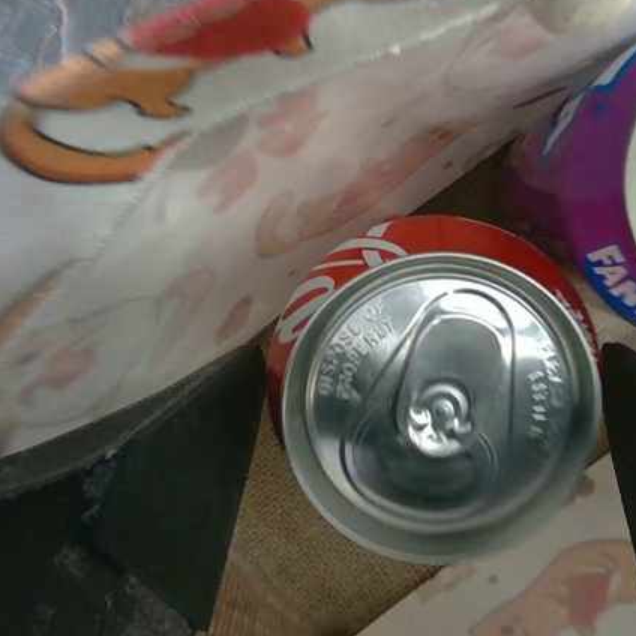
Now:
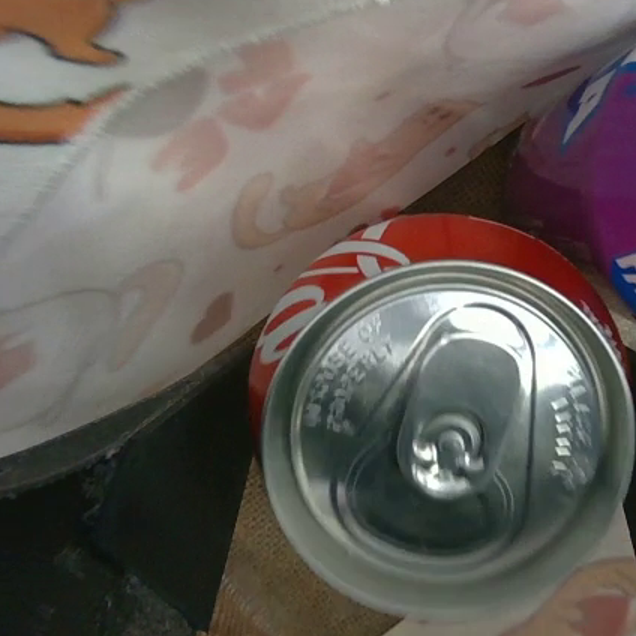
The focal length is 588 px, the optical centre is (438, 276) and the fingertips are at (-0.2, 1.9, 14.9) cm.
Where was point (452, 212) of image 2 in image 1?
[444, 214]
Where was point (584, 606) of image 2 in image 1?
[570, 583]
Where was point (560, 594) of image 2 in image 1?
[548, 573]
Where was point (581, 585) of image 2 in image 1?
[567, 564]
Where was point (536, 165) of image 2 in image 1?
[525, 175]
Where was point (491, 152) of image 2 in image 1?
[484, 164]
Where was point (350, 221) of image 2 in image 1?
[356, 228]
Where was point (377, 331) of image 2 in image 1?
[379, 313]
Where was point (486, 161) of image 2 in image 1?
[481, 172]
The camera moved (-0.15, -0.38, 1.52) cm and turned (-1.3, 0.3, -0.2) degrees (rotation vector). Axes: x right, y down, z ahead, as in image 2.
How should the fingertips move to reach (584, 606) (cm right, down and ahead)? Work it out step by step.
Same point in image 1: (570, 583)
Lens distortion: small
With the camera's turn undone = (570, 583) rotated by (1.3, -0.3, 0.2) degrees = (564, 566)
Parallax in y = 566 - 606 = -40 px
Pixels from centre = 566 - 276 = 290 px
Depth = (focal length * move down - pixels from centre * move ahead) / parallax = (588 * (-0.38) - 290 * 1.52) / (-40) = (-223.44 - 440.8) / (-40) = -664.24 / (-40) = 16.6 cm
Right of the camera ≈ 4.2 cm
Down from the camera ≈ 9.5 cm
From the fingertips = (right, down, depth) - fingertips = (4.2, 9.5, 16.6) - (-0.2, 1.9, 14.9) = (4.4, 7.6, 1.7) cm
Would closing now pinch that exact spot? no
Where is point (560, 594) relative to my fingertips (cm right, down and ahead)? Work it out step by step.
Same point in image 1: (548, 573)
Lens distortion: small
With the camera's turn undone = (548, 573) rotated by (1.3, -0.3, 0.2) degrees = (543, 557)
Parallax in y = 557 - 594 = -37 px
Pixels from centre = 557 - 276 = 281 px
Depth = (focal length * move down - pixels from centre * move ahead) / parallax = (588 * (-0.38) - 281 * 1.52) / (-37) = (-223.44 - 427.12) / (-37) = -650.56 / (-37) = 17.6 cm
Right of the camera = (x - centre x) * depth / focal length = (560 - 438) * 17.6 / 588 = 3.7 cm
Down from the camera = (y - centre y) * depth / focal length = (594 - 276) * 17.6 / 588 = 9.5 cm
From the fingertips = (right, down, depth) - fingertips = (3.7, 9.5, 17.6) - (-0.2, 1.9, 14.9) = (3.9, 7.6, 2.7) cm
Would closing now pinch that exact spot? no
